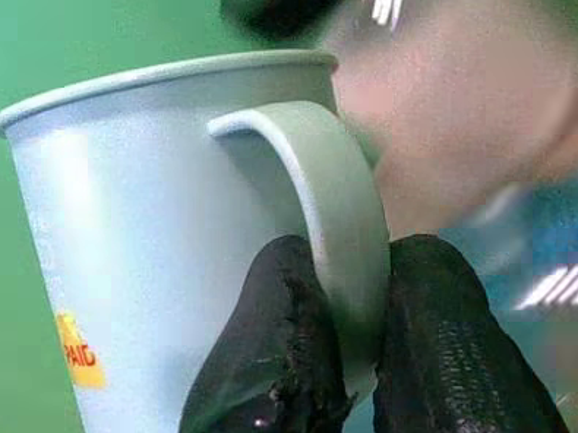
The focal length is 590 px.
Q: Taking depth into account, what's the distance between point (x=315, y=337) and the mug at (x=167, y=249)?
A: 5.2 centimeters
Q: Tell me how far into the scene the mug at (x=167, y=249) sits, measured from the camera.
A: 11.4 centimeters
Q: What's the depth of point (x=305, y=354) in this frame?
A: 6.7 centimeters
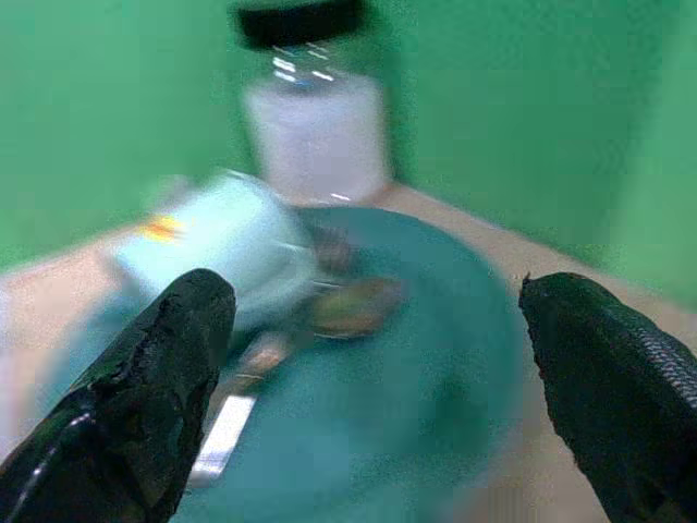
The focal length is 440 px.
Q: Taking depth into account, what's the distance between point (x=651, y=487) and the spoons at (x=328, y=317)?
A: 17.3 centimeters
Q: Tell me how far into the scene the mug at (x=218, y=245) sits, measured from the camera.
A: 19.9 centimeters
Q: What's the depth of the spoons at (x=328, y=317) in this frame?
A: 22.7 centimeters
